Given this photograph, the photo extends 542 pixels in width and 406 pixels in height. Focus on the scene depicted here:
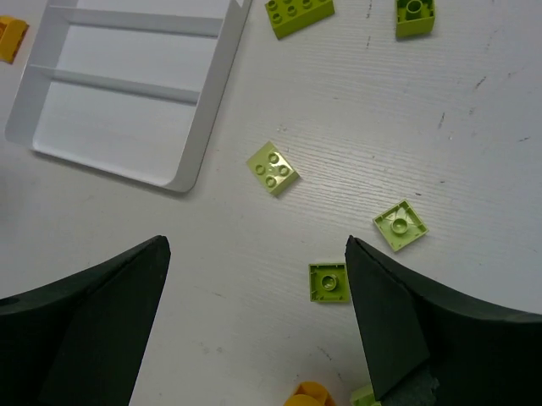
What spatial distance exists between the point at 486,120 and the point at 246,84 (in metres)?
0.229

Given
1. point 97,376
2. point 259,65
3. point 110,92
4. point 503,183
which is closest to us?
point 97,376

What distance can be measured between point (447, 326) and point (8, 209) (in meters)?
0.538

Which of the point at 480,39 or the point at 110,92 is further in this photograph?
the point at 110,92

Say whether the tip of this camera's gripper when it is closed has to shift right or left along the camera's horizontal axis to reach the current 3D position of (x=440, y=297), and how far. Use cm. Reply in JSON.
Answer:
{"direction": "right", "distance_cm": 4.9}

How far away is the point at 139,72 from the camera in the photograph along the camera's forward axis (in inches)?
15.65

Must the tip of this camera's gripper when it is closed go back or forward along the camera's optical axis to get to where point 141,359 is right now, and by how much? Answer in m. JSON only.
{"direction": "back", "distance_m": 0.032}

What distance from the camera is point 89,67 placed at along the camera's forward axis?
0.425m

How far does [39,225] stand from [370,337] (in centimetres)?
44.8

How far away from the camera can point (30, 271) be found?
412mm

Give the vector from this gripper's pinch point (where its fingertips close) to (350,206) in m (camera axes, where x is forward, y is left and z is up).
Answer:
(0.153, -0.078, 0.018)

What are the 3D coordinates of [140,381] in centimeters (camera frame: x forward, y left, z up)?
(34.3, 13.7, -18.2)

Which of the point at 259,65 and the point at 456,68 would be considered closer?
the point at 456,68

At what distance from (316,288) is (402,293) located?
20.2 centimetres

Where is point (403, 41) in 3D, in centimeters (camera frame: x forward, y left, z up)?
(30.8, -12.4, 15.6)

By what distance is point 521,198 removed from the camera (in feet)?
0.858

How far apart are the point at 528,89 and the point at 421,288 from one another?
277 mm

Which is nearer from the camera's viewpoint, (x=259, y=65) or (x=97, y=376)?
(x=97, y=376)

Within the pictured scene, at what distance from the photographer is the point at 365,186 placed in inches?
11.84

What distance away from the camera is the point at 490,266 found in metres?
0.261

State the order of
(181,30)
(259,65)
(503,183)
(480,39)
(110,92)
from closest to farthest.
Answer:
(503,183) → (480,39) → (259,65) → (181,30) → (110,92)

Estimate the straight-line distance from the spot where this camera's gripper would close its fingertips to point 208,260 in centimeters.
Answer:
20.1

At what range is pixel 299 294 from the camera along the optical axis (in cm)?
30.5

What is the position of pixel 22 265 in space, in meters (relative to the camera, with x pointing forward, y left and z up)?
(0.418, 0.317, -0.073)

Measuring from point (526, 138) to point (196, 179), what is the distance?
302 mm

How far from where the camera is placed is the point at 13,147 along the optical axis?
453 millimetres

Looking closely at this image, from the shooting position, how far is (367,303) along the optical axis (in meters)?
0.119
